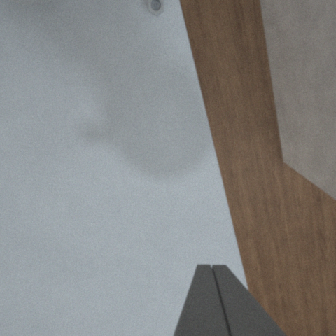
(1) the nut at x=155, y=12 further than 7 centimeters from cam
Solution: Yes
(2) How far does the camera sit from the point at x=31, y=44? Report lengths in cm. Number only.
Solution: 17.2
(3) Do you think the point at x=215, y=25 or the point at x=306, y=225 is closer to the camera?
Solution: point at x=215, y=25
